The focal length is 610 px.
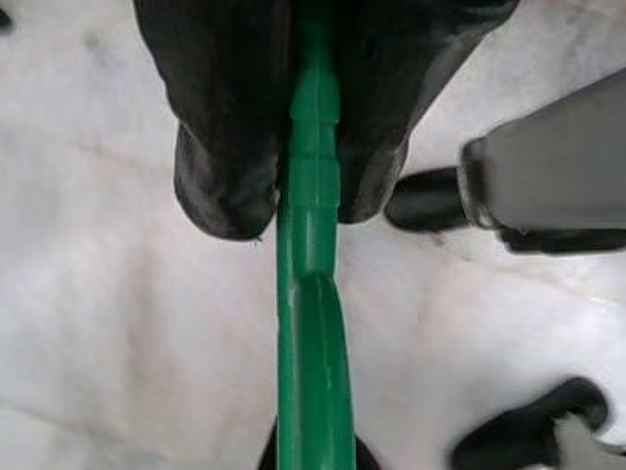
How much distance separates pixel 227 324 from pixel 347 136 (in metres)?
0.65

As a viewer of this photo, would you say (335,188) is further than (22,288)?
No

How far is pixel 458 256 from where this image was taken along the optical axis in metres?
0.71

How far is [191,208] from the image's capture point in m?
0.09

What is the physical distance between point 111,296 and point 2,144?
0.22 meters

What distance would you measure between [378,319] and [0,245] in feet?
1.48

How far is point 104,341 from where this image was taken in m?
0.69

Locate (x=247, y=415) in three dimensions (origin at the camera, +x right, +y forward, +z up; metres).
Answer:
(-0.075, 0.693, -0.207)

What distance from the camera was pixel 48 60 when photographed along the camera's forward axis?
0.71m

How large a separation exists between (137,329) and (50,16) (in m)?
0.38

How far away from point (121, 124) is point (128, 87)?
4.4 cm

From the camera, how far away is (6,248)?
0.70m

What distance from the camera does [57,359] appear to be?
69.2 cm

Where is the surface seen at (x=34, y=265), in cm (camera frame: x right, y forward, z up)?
(-32.7, 69.7, -3.6)

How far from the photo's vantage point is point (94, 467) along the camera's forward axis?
27.18 inches

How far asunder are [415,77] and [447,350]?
2.195 ft

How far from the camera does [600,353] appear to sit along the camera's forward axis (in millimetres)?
718

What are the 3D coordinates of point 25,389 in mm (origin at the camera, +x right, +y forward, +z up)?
(-337, 691, -181)

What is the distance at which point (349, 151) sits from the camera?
0.08m

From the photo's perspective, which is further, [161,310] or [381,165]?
[161,310]

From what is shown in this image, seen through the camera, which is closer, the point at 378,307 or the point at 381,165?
the point at 381,165
